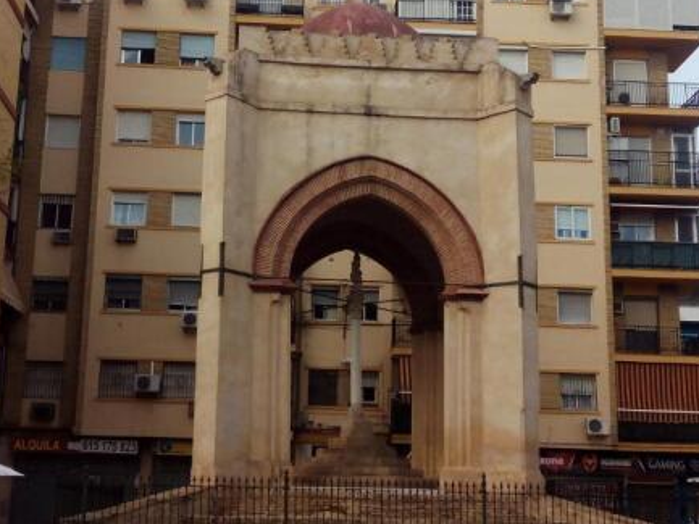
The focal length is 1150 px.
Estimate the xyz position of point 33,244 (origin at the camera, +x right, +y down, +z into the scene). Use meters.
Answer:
(-10.26, -0.58, 37.41)

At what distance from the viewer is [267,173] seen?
2124 cm

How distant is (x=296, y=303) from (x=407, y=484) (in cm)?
1794

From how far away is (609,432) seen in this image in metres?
36.2

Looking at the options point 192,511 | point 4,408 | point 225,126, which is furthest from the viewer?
point 4,408

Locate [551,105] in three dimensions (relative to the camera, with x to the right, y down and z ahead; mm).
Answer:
(6705, -5203, 38364)

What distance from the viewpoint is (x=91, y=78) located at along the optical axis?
1529 inches

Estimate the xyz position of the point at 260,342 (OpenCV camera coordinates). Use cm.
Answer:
(-158, 144, 2060)

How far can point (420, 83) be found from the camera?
72.6ft

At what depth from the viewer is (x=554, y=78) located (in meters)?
38.7

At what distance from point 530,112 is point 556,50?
17.9 metres

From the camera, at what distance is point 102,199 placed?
37.2m

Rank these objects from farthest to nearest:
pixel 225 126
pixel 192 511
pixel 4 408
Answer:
pixel 4 408, pixel 225 126, pixel 192 511

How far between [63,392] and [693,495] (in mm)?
24361

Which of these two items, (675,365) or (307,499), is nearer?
(307,499)

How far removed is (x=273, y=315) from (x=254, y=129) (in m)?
3.47

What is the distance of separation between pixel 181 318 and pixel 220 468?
1759 centimetres

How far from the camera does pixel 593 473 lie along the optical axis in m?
36.3

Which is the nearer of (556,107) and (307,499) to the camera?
(307,499)

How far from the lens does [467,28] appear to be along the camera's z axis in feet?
128

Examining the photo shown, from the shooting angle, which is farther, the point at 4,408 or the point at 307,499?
the point at 4,408

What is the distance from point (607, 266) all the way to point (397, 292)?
696 cm

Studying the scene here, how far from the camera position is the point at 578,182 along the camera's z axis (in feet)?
124
